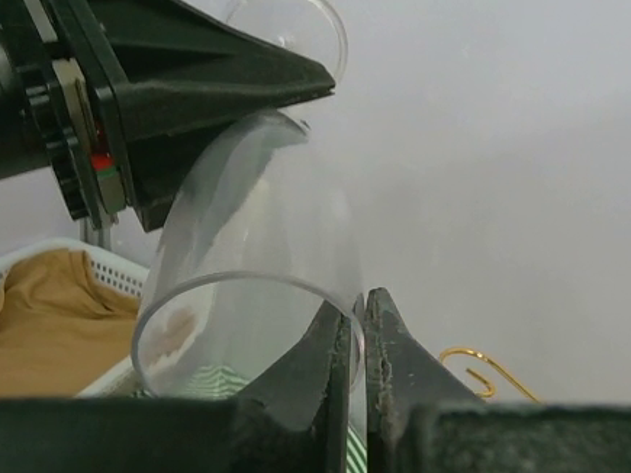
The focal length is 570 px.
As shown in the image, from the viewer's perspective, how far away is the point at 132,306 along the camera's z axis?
0.784 meters

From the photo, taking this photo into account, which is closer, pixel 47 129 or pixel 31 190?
pixel 47 129

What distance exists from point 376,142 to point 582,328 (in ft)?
0.863

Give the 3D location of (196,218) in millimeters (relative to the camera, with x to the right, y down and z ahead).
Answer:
(-31, -5, 155)

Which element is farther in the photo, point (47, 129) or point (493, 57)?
point (493, 57)

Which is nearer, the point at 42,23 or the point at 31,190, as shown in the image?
the point at 42,23

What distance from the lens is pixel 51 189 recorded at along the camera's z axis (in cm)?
80.3

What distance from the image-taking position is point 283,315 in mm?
163

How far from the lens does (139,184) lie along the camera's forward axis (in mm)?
211

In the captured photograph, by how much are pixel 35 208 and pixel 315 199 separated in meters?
0.731

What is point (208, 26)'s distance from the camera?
0.207 m

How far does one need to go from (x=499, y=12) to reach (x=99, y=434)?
499 mm

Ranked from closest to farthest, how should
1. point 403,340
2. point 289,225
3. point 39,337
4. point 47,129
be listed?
1. point 403,340
2. point 289,225
3. point 47,129
4. point 39,337

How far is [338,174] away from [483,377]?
0.855 ft

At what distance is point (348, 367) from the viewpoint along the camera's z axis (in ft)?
0.304

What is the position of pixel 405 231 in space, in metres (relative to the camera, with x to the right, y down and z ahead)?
(0.093, -0.005, 0.577)

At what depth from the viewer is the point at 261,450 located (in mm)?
37

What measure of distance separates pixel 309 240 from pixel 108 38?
0.322 feet

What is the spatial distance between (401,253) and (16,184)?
0.510 meters

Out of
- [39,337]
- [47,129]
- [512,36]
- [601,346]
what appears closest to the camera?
[47,129]

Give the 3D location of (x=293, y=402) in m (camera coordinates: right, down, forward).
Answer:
(-0.003, 0.023, 0.078)

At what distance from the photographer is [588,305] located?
1.612ft

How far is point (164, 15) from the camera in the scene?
0.205m
